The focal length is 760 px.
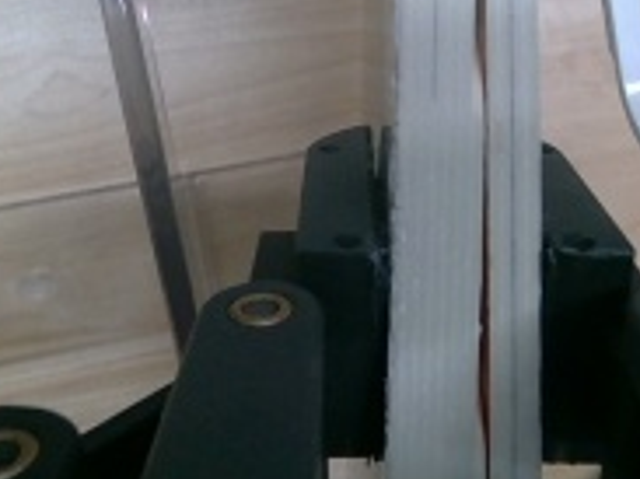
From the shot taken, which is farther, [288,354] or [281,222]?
[281,222]

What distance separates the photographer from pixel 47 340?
20.8 cm

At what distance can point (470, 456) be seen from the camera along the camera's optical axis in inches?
2.83

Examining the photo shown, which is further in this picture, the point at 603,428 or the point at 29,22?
the point at 29,22

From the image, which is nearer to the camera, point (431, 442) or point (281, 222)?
point (431, 442)

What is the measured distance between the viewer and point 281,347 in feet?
0.227

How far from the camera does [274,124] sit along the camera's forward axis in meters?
0.211

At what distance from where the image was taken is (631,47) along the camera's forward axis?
22.6 cm

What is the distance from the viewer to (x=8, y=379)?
208 mm

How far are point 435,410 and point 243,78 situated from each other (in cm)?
15.3

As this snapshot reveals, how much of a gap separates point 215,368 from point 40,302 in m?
0.155

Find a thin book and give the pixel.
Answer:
(459, 113)

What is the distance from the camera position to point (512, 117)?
73 millimetres

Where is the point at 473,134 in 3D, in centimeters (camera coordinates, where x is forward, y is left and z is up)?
(7.2, -1.5, 1.0)

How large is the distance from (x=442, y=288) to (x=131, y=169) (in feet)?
0.493

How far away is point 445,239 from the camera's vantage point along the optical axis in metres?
0.072

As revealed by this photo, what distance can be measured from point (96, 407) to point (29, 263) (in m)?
0.043

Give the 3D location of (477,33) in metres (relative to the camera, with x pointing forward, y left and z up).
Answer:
(0.072, -0.015, 0.020)
